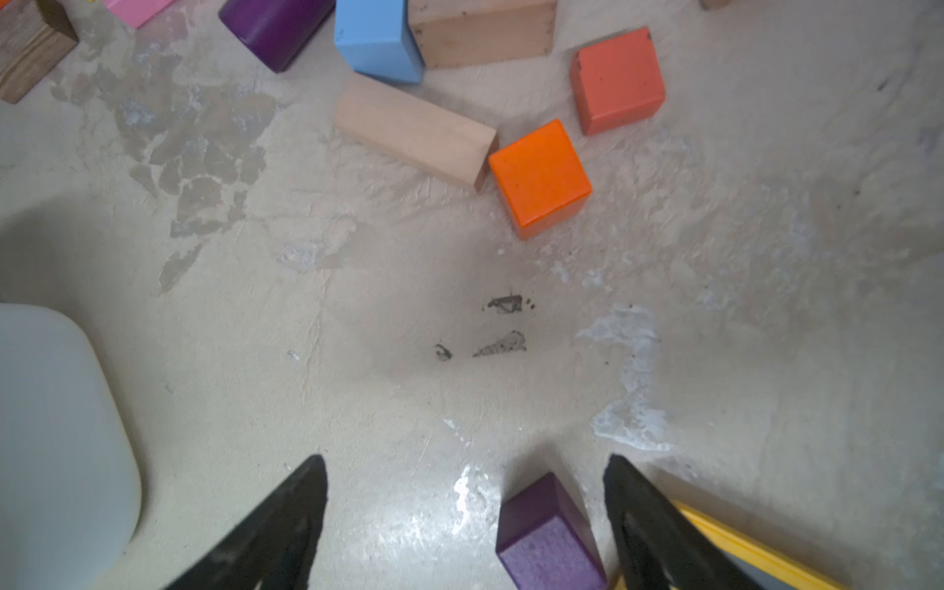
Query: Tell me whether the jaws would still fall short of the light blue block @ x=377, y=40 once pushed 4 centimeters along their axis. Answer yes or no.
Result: Yes.
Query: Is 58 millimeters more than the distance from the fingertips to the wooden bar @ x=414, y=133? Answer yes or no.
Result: No.
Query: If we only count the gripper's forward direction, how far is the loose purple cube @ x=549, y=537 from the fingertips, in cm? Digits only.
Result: 0.8
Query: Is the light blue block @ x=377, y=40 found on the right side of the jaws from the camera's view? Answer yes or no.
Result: No.
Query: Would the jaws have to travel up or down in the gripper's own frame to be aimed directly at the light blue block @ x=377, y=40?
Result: up
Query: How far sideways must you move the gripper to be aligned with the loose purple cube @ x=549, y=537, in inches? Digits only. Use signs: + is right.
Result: 1.1
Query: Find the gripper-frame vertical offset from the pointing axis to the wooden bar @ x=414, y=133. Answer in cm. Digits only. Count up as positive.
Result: 8.1
